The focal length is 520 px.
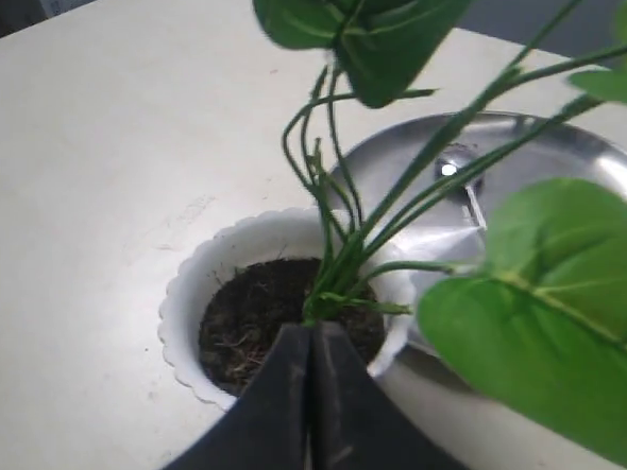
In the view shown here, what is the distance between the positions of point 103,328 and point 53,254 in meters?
0.101

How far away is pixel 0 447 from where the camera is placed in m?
0.313

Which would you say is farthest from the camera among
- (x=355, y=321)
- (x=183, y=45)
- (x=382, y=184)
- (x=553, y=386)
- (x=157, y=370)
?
(x=183, y=45)

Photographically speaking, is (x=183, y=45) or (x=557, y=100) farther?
(x=183, y=45)

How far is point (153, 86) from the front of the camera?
0.616m

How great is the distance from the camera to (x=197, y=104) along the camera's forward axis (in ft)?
1.882

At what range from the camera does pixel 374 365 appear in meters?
0.232

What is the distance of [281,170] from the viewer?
472 millimetres

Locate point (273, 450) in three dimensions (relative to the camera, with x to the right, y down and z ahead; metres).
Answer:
(-0.005, 0.028, 0.070)

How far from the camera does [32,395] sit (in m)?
0.336

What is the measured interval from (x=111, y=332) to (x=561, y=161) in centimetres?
37.2

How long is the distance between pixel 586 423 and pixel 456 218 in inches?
11.81

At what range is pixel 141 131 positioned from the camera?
0.547 m

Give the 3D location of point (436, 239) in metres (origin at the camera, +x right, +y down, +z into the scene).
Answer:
(0.092, 0.003, 0.393)

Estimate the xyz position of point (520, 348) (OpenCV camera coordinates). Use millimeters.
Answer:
(48, 27, 124)

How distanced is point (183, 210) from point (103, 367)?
0.150m

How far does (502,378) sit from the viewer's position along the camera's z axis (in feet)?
0.393

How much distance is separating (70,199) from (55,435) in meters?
0.231

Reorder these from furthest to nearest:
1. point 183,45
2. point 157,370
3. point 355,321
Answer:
point 183,45, point 157,370, point 355,321

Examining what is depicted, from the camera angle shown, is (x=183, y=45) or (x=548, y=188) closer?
(x=548, y=188)

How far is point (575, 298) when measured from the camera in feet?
0.444

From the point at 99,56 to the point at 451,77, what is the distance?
18.01 inches
